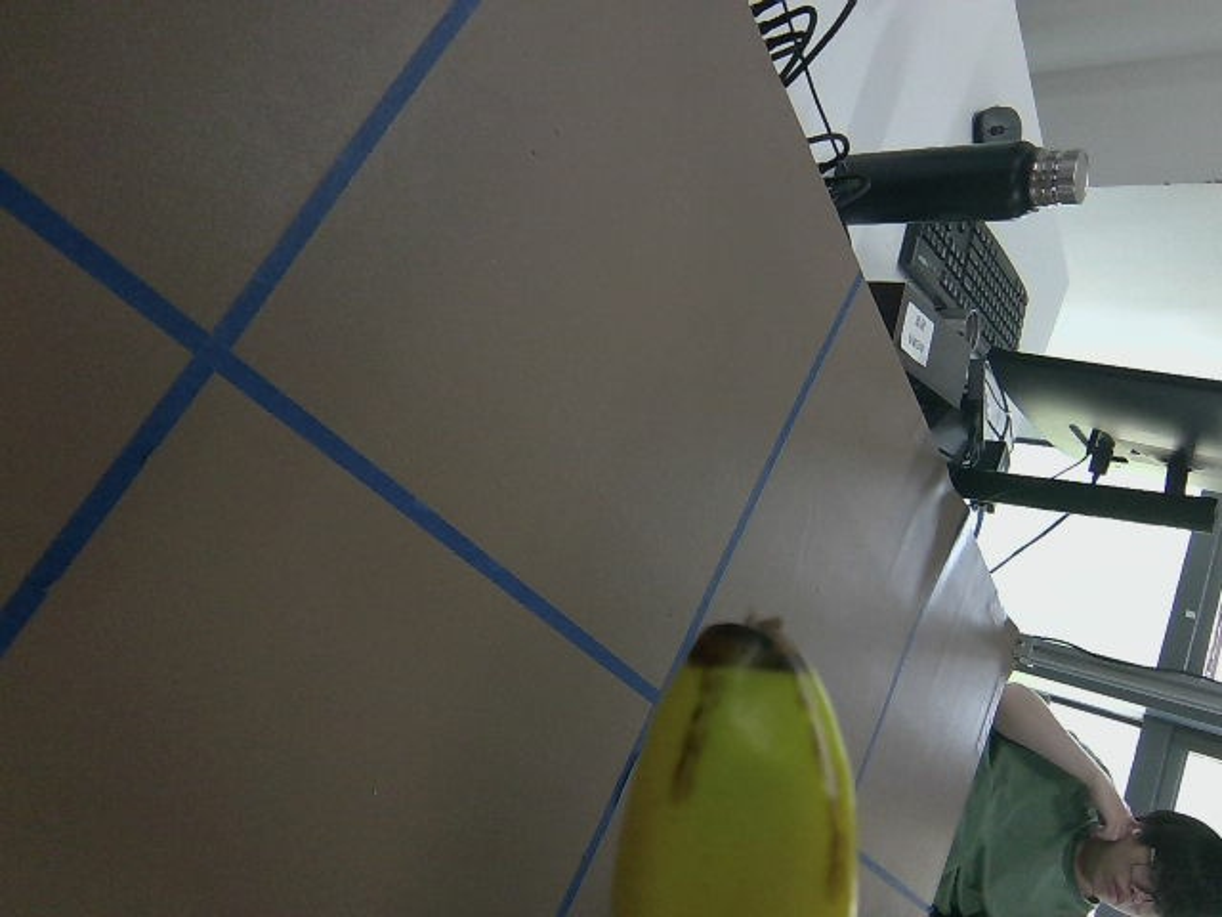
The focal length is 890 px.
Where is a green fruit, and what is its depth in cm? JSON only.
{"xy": [739, 820], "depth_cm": 12.8}
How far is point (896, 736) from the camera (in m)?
0.976
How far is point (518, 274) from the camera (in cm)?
46.2
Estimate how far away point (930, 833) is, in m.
1.120
